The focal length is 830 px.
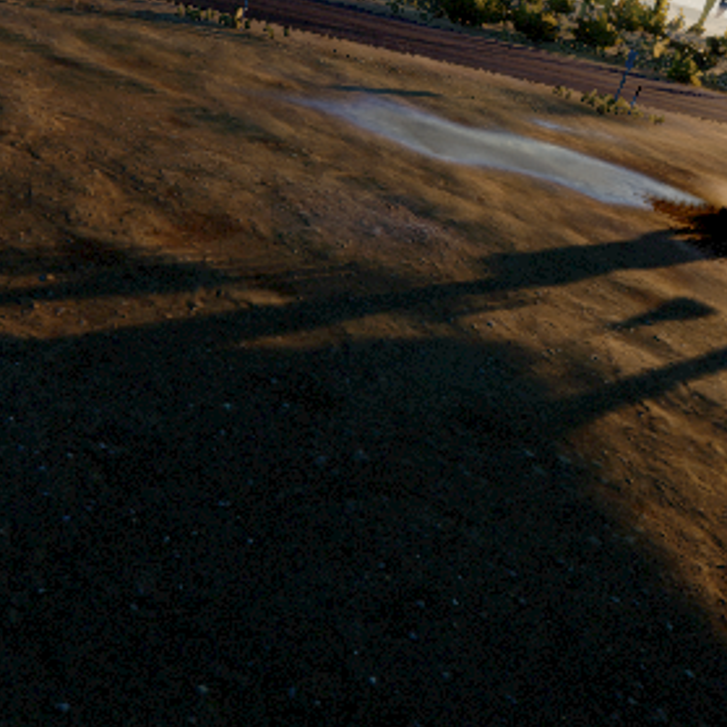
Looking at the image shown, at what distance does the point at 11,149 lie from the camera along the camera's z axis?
971 centimetres

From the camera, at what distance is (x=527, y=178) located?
15237 mm

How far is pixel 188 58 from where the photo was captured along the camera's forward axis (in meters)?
16.1

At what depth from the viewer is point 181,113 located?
1293cm

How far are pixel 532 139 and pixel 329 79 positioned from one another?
15.7ft

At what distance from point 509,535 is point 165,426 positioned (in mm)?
2593

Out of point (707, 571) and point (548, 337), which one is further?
point (548, 337)

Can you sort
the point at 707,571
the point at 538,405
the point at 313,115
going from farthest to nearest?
the point at 313,115, the point at 538,405, the point at 707,571

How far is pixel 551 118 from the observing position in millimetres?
21122

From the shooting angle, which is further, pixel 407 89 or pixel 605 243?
pixel 407 89

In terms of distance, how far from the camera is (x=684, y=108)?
2956 cm

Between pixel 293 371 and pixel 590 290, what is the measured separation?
17.0ft

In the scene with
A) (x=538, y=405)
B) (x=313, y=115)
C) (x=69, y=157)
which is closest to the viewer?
(x=538, y=405)

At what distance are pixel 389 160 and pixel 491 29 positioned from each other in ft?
85.4

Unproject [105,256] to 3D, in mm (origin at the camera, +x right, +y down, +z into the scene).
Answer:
(-2559, -1070, 8130)

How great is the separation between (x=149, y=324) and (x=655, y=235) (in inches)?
390

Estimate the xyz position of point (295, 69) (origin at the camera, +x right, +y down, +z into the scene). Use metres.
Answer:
(-1.51, -6.58, 17.89)

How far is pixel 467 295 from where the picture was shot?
31.7 ft

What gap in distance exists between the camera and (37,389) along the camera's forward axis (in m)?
6.07

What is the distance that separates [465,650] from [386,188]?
841cm

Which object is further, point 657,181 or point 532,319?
point 657,181

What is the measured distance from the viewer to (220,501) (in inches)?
224

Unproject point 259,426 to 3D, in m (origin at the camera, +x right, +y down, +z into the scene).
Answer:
(-0.80, 0.46, 6.50)
